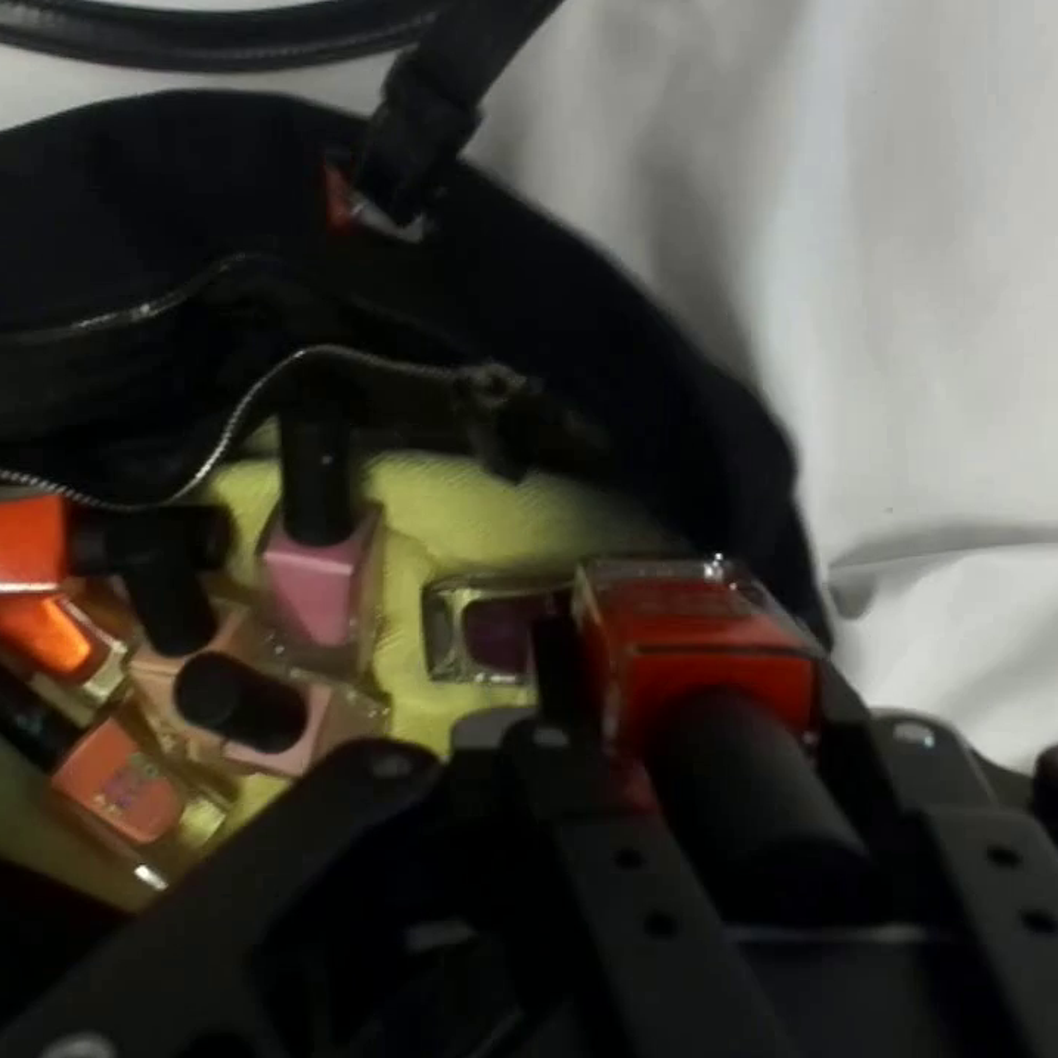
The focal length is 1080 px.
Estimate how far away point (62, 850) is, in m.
0.282
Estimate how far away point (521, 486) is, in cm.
26.9
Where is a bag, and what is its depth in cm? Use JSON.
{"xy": [18, 307], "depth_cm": 22.5}
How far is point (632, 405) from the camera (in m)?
0.209
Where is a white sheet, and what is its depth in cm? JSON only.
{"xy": [1021, 223], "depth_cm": 29.2}
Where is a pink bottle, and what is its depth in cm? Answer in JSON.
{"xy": [320, 548], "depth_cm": 25.8}
